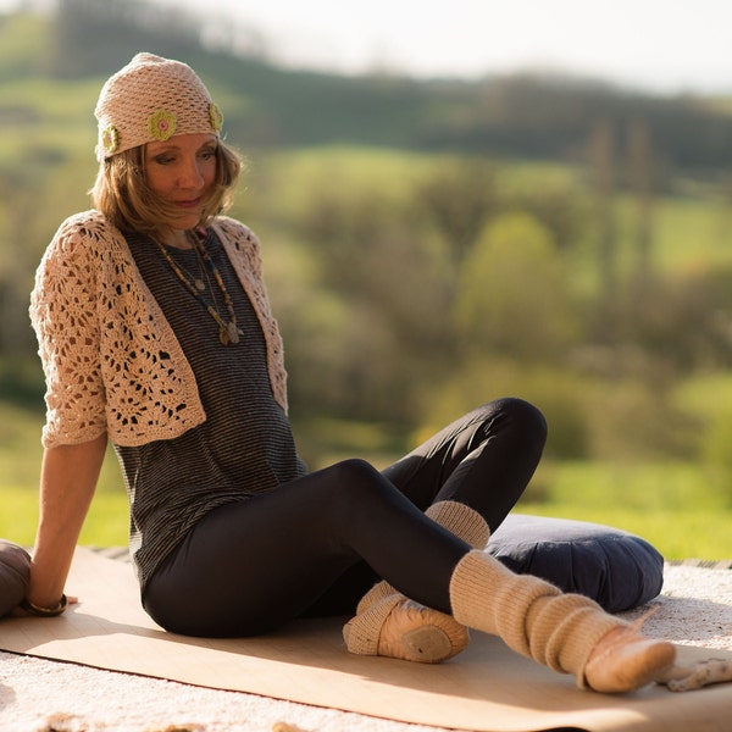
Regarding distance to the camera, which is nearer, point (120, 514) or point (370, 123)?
point (120, 514)

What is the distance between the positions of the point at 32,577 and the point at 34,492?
7042mm

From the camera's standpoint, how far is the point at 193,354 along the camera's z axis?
2910mm

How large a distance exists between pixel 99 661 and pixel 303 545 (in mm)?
544

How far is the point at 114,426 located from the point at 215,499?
0.95 ft

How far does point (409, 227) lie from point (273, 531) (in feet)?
32.4

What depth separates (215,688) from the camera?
247 cm

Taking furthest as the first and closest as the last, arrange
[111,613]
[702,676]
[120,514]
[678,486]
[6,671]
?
[678,486], [120,514], [111,613], [6,671], [702,676]

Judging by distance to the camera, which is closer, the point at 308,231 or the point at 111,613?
the point at 111,613

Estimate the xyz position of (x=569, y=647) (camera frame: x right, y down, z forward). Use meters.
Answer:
(0.35, 0.48, 2.19)

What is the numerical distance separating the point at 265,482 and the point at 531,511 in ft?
15.0

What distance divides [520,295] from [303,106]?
9.59 feet

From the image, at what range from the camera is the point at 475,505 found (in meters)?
2.71

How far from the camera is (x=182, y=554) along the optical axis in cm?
272

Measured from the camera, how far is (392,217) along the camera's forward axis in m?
12.2

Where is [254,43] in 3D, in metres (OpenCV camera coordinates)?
(-1.07, -3.10, 12.23)

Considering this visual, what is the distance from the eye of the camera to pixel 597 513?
7809 mm

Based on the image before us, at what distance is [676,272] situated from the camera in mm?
11539

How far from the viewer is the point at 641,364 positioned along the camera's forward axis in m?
11.4

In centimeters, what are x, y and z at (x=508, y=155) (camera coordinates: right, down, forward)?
(139, -206, 1246)

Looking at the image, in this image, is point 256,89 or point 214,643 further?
point 256,89

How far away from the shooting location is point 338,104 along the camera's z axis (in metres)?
12.6

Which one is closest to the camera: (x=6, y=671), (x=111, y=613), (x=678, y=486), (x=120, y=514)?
(x=6, y=671)
